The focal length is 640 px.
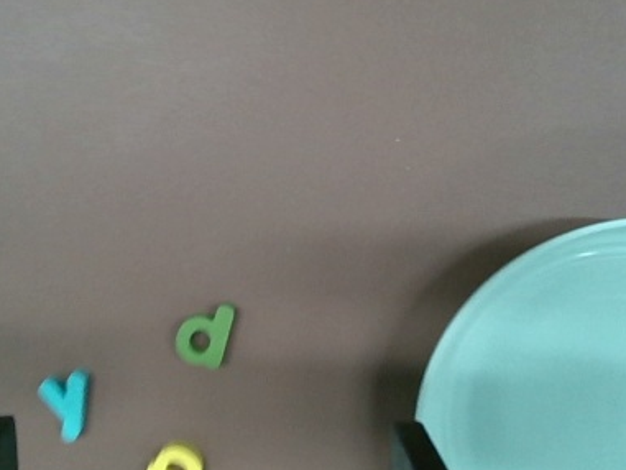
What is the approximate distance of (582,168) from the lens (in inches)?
12.12

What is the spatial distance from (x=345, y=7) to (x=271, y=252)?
12.1 cm

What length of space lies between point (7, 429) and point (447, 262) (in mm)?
219

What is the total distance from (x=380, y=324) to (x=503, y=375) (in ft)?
0.20

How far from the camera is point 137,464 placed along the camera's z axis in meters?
0.32

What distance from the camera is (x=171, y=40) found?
0.29m

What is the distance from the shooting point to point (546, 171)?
12.11 inches

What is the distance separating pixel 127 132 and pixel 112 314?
0.298ft

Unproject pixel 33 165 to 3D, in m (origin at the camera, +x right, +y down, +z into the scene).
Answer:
(-0.137, -0.034, 0.299)

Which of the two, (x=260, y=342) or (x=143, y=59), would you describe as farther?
(x=260, y=342)

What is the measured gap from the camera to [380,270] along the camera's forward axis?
0.31 meters

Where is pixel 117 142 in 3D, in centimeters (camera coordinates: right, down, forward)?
(-9.5, -4.5, 29.9)

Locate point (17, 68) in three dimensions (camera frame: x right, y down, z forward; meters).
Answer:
(-0.144, -0.081, 0.293)

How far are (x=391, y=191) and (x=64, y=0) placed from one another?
181 millimetres

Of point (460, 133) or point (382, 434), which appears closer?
point (460, 133)

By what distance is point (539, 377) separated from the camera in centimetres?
31.6

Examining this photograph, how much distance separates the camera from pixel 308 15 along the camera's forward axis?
294 millimetres

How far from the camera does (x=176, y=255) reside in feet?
1.01

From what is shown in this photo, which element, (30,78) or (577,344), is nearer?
(30,78)

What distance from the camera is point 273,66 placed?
0.973 feet

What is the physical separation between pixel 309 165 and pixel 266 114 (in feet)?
0.10
